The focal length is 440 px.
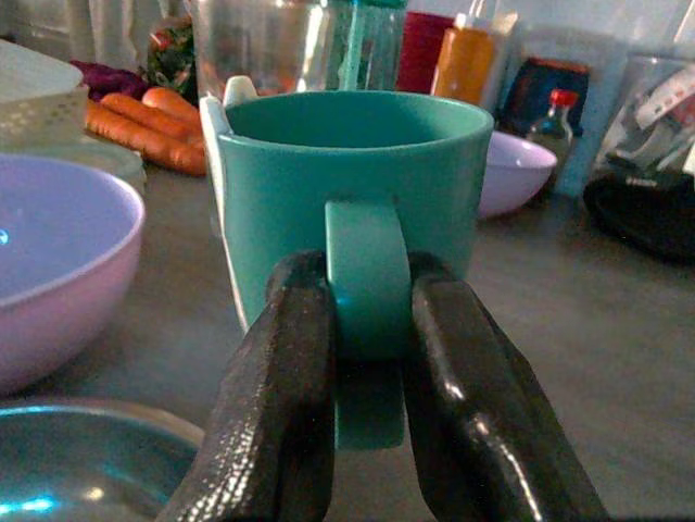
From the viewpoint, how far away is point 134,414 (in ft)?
0.47

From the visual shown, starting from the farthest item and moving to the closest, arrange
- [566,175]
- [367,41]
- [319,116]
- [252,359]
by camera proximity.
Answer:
1. [566,175]
2. [367,41]
3. [319,116]
4. [252,359]

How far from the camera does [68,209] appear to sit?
0.22m

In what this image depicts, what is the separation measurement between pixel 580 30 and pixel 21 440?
57.0 cm

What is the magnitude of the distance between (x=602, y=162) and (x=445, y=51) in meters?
0.20

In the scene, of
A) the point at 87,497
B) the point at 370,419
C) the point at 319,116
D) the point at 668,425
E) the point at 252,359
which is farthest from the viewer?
the point at 668,425

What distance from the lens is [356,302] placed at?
0.07 metres

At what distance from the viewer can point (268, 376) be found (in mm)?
59

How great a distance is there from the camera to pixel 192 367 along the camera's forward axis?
20.5 centimetres

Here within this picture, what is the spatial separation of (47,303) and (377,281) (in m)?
0.12

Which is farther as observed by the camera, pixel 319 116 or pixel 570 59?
pixel 570 59

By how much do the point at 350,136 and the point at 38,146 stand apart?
24.7 cm

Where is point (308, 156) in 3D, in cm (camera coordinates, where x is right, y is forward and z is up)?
(-0.8, 8.9, 2.0)

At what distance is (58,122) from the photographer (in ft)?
1.00

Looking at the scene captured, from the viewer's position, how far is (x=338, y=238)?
8.2 cm

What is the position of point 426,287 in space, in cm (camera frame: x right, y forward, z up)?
(1.3, 7.3, -0.5)

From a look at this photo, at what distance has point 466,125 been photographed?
0.472 feet

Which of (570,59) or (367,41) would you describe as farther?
(570,59)

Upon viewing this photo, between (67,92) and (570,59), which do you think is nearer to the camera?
(67,92)

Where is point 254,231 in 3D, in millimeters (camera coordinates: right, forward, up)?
(-22, 106, 6)

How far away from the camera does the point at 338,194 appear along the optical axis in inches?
3.62

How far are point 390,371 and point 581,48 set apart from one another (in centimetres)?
49.0

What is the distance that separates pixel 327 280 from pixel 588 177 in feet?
1.53
